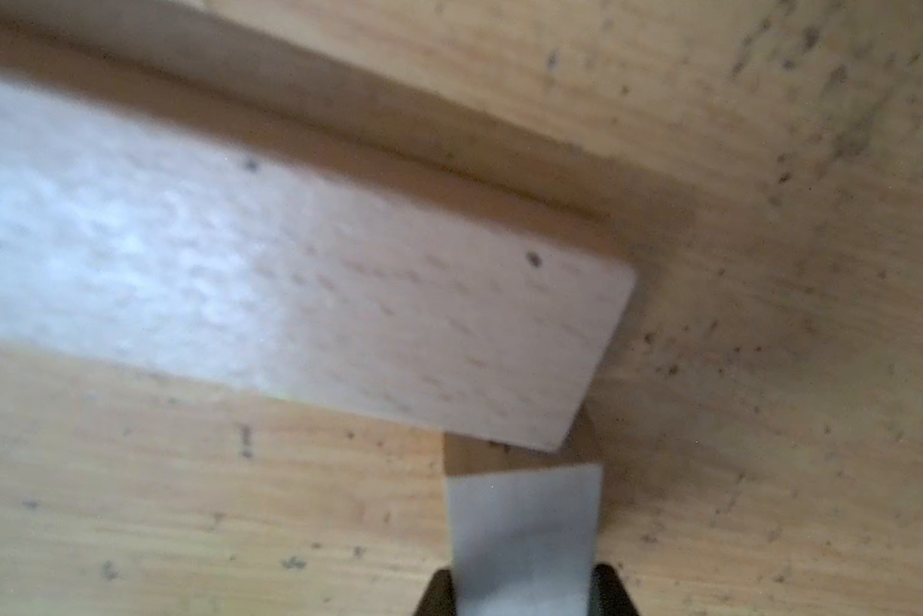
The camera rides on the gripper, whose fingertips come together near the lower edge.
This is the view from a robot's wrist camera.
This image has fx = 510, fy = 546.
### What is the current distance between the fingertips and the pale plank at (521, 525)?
2.5 cm

